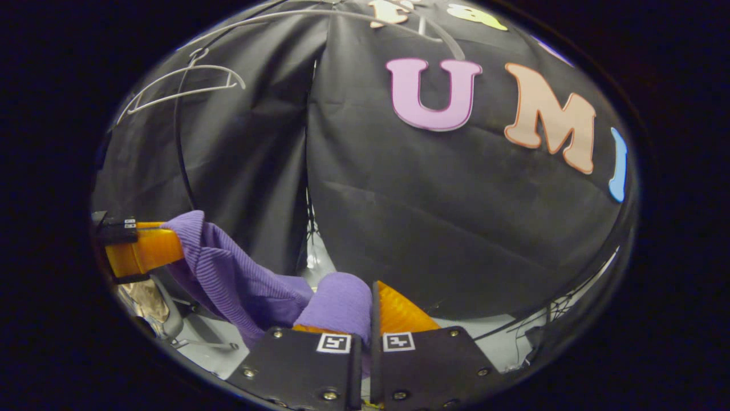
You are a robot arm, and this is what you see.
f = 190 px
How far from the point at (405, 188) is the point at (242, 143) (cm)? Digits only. 63.2
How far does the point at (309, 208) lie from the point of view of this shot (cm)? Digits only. 95.0
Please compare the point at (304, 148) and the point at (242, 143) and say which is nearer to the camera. point at (242, 143)
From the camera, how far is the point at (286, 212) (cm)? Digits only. 78.7
